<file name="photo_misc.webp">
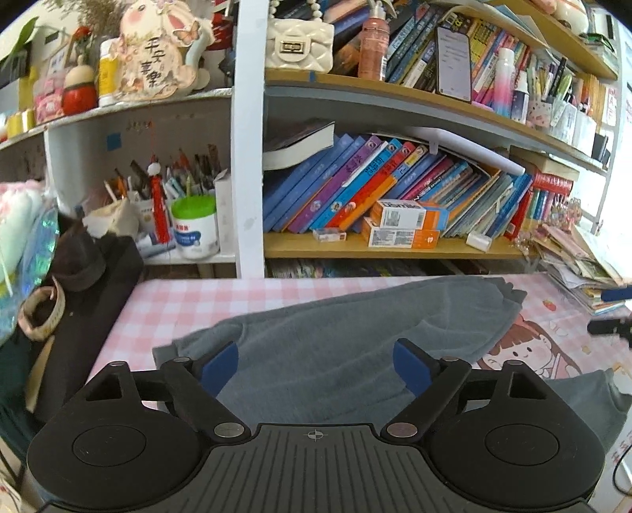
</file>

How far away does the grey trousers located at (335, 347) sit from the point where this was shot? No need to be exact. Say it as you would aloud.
Thirty-four centimetres.
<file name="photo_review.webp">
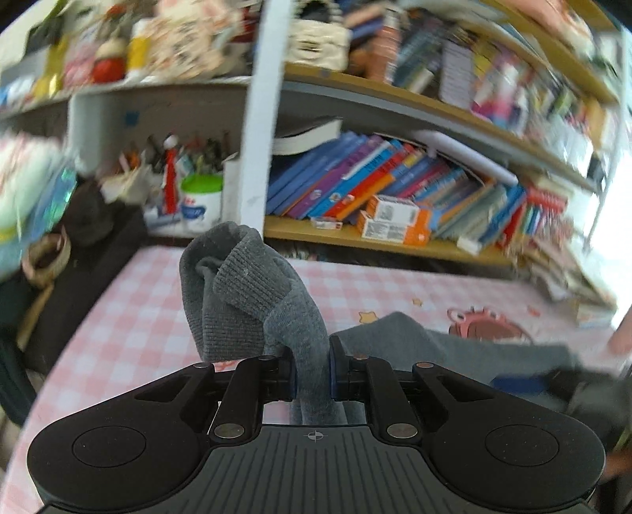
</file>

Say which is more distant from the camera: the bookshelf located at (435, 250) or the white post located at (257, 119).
The bookshelf.
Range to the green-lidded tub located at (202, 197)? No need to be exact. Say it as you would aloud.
Fifty centimetres.
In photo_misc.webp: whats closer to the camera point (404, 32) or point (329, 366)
Point (329, 366).
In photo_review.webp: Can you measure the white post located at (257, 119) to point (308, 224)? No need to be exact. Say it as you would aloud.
Twenty-three centimetres.
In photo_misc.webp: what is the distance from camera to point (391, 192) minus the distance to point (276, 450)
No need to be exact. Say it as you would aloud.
Forty-eight centimetres.
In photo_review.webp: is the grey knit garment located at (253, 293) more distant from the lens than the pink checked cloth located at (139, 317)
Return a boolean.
False
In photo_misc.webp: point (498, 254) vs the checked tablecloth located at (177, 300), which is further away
Point (498, 254).
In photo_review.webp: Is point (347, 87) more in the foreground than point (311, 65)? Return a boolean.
False
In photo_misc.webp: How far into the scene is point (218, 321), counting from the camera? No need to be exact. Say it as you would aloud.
Thirty-nine centimetres.
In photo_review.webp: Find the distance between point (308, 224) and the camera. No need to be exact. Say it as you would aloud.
Fifty-seven centimetres.
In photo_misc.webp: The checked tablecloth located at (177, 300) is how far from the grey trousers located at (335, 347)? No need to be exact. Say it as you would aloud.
Twenty-five centimetres.
